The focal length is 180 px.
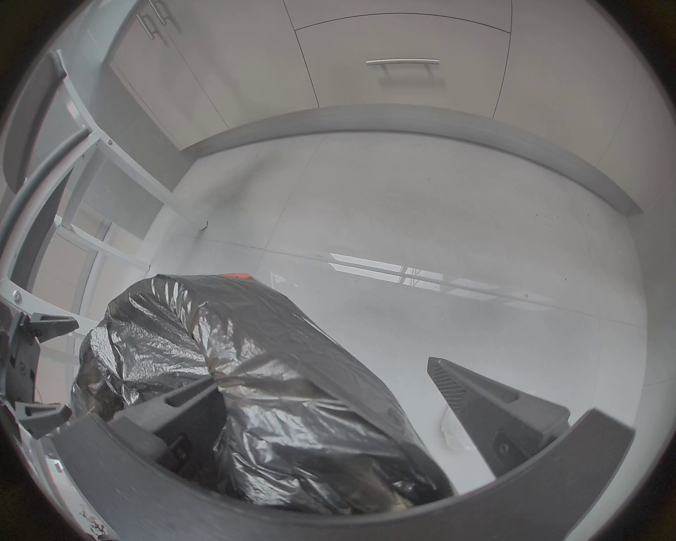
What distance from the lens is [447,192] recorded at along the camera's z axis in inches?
13.69

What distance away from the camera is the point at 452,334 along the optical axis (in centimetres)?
25.1

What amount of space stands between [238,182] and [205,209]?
147 mm

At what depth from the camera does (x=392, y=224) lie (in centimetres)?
34.7

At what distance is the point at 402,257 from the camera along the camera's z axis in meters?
0.318

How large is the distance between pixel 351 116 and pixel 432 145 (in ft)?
0.837

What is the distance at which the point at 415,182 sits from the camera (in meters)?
0.375

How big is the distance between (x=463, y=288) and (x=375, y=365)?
0.634ft

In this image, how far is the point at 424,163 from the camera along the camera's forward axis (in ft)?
1.287

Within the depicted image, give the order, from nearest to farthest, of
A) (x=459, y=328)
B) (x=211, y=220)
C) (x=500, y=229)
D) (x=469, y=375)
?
(x=469, y=375)
(x=459, y=328)
(x=500, y=229)
(x=211, y=220)

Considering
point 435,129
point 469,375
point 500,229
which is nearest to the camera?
point 469,375

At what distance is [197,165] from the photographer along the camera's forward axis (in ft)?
2.348

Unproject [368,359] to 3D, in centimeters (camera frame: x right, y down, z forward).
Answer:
(4.9, 13.8, 26.8)

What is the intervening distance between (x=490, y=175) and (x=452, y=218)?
20.1 cm

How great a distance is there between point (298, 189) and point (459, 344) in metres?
0.480

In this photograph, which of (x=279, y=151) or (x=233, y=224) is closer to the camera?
(x=233, y=224)

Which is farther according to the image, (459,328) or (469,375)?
(459,328)

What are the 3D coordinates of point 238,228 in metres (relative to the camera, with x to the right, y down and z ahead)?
(-0.262, -0.111, 0.441)

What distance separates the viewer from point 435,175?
372 mm

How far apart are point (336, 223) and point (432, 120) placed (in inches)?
16.28

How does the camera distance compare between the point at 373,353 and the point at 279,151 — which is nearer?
the point at 373,353

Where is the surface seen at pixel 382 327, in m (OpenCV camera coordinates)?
(0.073, 0.090, 0.281)

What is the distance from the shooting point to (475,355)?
0.230 m
